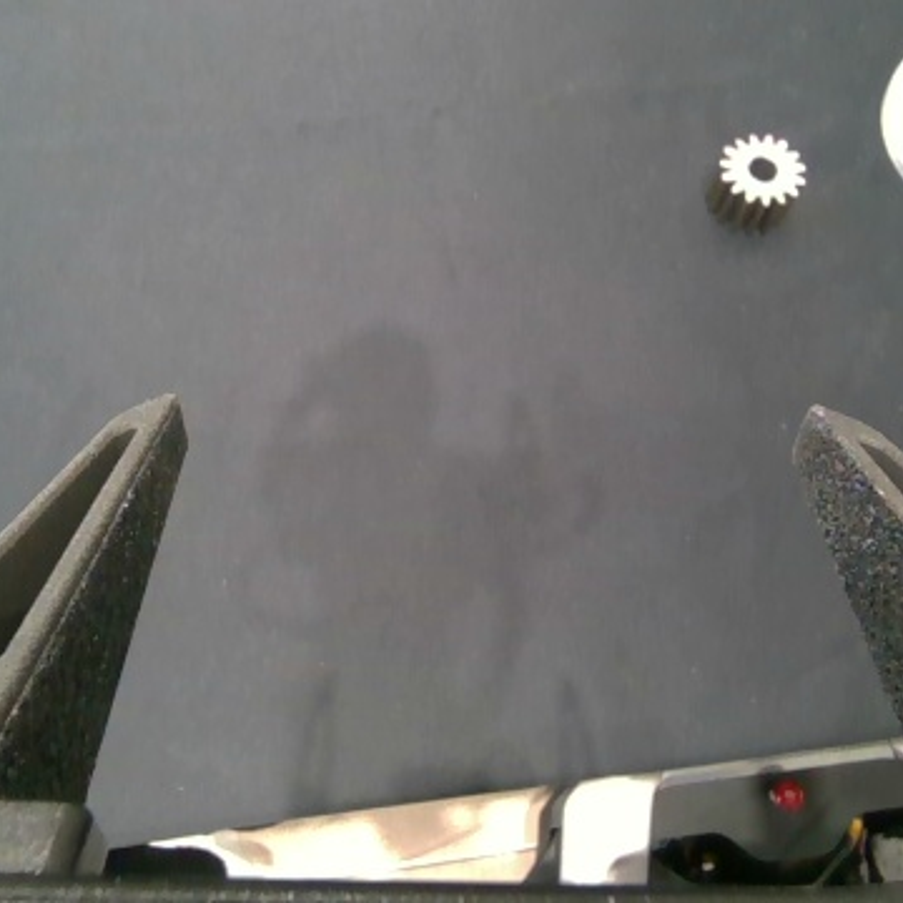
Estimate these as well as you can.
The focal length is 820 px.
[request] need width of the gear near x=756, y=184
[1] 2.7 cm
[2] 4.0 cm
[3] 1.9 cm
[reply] 2
